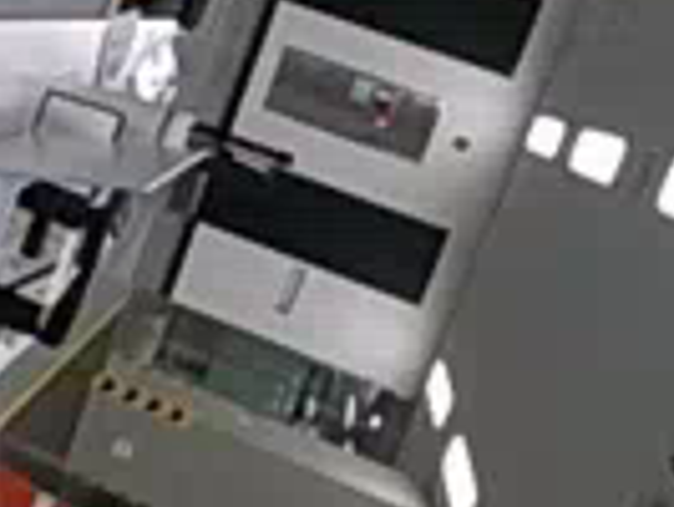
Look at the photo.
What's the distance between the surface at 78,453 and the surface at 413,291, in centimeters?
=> Close to 337.9 cm.
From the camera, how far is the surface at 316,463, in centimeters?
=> It's roughly 837.0 cm from the lens.
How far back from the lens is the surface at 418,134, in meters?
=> Around 9.857 m.
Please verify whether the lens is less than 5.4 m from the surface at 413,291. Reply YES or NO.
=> NO.
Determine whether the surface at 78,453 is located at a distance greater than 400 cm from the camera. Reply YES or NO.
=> YES.
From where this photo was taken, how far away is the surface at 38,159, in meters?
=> Depth: 1.126 m.
